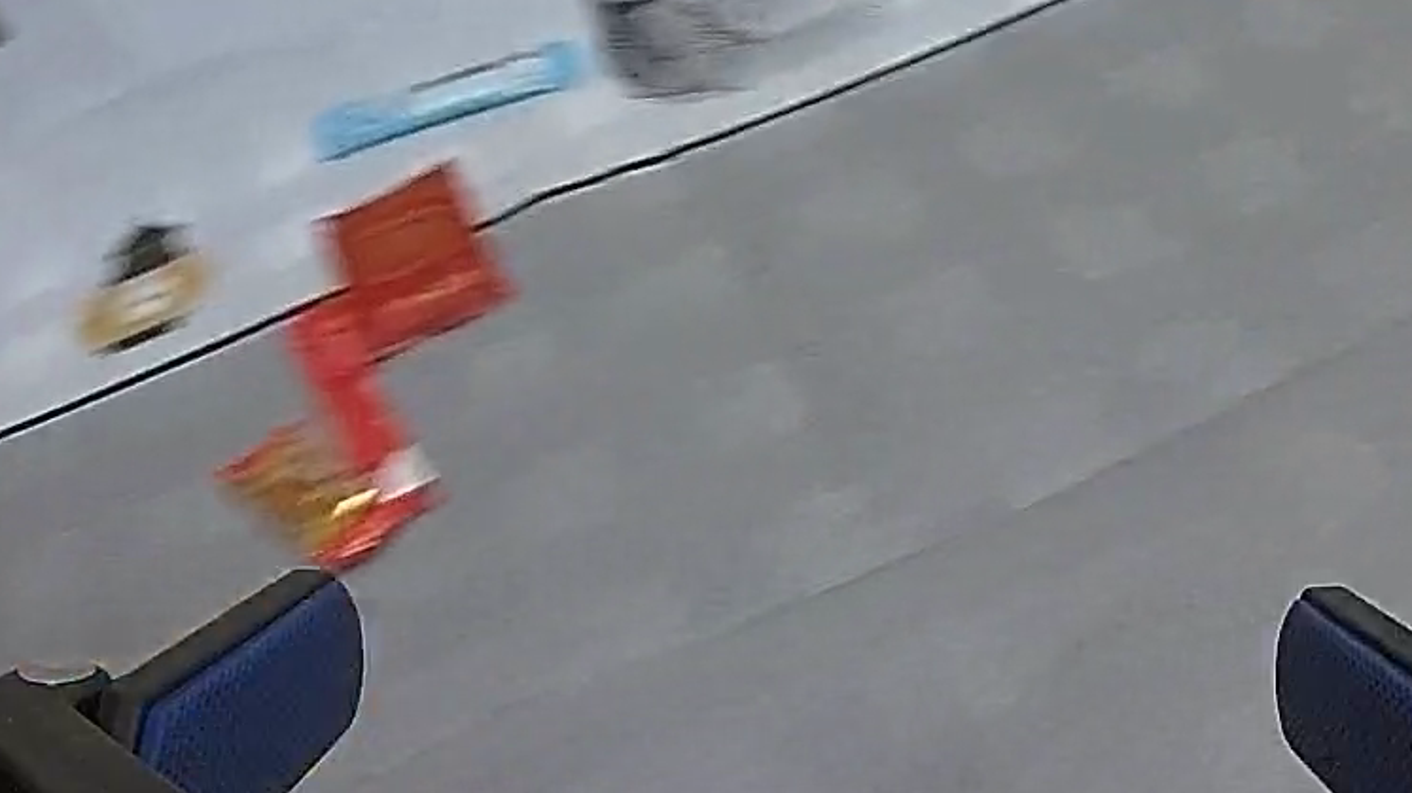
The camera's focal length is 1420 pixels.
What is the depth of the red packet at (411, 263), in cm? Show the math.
True size ≈ 5.5 cm
Edges: (345, 295), (479, 231)
Size in the image = √((479 − 345)² + (295 − 231)²) = 148 px
Depth = focal length × true size ÷ size in the image = 1420 × 5.5 ÷ 148 = 52.8 cm
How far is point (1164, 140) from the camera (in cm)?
47.5
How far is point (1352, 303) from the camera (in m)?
0.402
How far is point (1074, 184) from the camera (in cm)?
46.6
